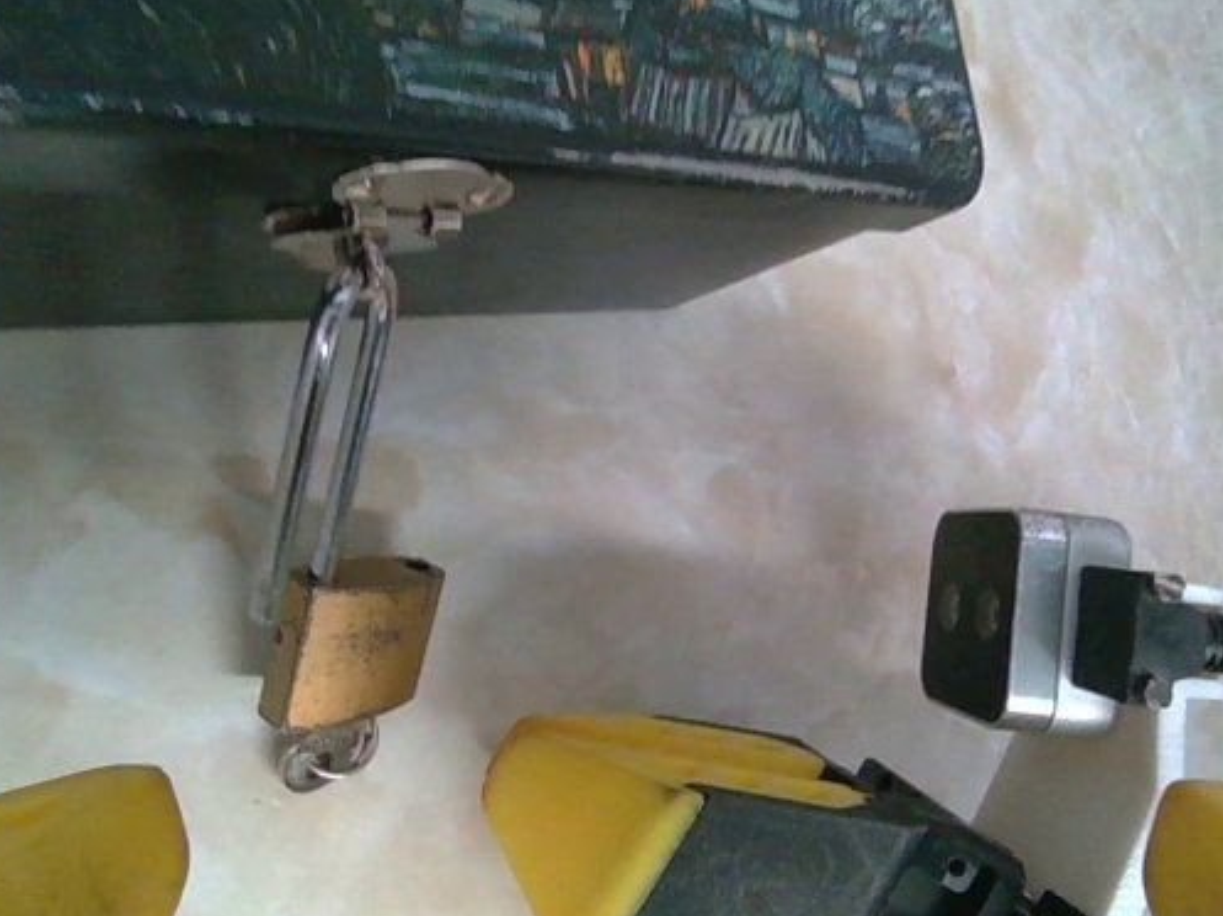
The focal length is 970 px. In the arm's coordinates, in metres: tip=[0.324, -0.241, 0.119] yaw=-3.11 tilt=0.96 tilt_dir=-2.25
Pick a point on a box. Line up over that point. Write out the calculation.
Box: at (503, 20)
Going straight down, the gripper lands at: (259, 761)
Gap right in the picture ≈ -0.013 m, ignoring height (the point only appears right of the landing spot because of the viewpoint)
Gap up in the picture ≈ 0.091 m
Picture right, in the arm's axes = (cos(yaw), sin(yaw)) = (cos(-3.11), sin(-3.11)) = (-1.000, -0.032)
Picture up, in the arm's axes = (-sin(yaw), cos(yaw)) = (0.032, -1.000)
Move = gap right × picture right + gap up × picture up = -0.013 × (-1.000, -0.032) + 0.091 × (0.032, -1.000) = (0.016, -0.091) m
Target = tip + move = (0.324, -0.241) + (0.016, -0.091) = (0.340, -0.332) m
Distance to move = √(0.016² + (-0.091)²) = 0.092 m
Lined up to begin with (within 0.02 m)? 0.092 ≥ 0.02, so no
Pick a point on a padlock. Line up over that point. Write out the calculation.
Padlock: at (350, 641)
Going straight down, the gripper lands at: (259, 761)
Gap right in the picture ≈ 0.004 m
Gap up in the picture ≈ 0.021 m
Picture right, in the arm's axes = (cos(yaw), sin(yaw)) = (cos(-3.11), sin(-3.11)) = (-1.000, -0.032)
Picture up, in the arm's axes = (-sin(yaw), cos(yaw)) = (0.032, -1.000)
Move = gap right × picture right + gap up × picture up = 0.004 × (-1.000, -0.032) + 0.021 × (0.032, -1.000) = (-0.003, -0.021) m
Target = tip + move = (0.324, -0.241) + (-0.003, -0.021) = (0.321, -0.262) m
Distance to move = √((-0.003)² + (-0.021)²) = 0.021 m
Lined up to begin with (within 0.02 m)? 0.021 ≥ 0.02, so no
